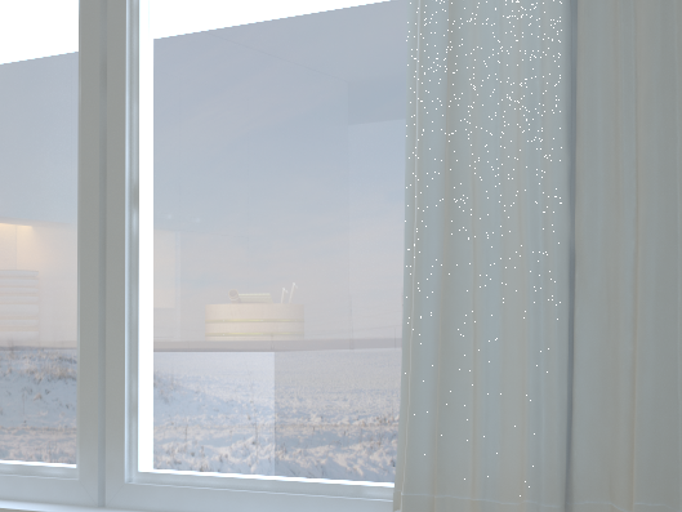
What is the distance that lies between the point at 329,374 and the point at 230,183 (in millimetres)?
538

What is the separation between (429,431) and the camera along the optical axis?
2269mm

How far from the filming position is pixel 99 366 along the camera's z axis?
117 inches

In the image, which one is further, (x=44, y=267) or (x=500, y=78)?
(x=44, y=267)

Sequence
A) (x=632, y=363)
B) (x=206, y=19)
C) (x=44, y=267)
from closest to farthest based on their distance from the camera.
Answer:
(x=632, y=363) → (x=206, y=19) → (x=44, y=267)

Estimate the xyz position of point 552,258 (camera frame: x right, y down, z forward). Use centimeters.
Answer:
(39, 0, 211)

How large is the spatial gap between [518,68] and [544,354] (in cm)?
55

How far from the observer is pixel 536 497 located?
2.07m

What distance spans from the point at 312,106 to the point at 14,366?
1142mm

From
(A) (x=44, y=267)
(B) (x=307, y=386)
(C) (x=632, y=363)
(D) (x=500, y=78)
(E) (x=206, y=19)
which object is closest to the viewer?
(C) (x=632, y=363)

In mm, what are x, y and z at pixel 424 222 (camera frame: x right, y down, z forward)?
(169, -68, 2302)

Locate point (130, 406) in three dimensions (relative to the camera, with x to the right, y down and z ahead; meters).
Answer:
(-0.52, 0.38, 2.92)

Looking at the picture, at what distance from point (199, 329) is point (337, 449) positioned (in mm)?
484

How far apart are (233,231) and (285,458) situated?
1.83 ft

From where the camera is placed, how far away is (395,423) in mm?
2517

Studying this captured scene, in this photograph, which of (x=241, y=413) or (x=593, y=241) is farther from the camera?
(x=241, y=413)

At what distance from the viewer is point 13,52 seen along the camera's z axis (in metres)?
3.24

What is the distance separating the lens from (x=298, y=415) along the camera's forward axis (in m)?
2.66

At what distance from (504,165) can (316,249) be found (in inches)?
24.2

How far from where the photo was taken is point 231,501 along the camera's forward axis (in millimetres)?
2711

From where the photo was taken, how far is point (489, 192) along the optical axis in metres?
2.20

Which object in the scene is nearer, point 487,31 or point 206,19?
point 487,31

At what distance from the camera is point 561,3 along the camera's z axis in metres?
2.15
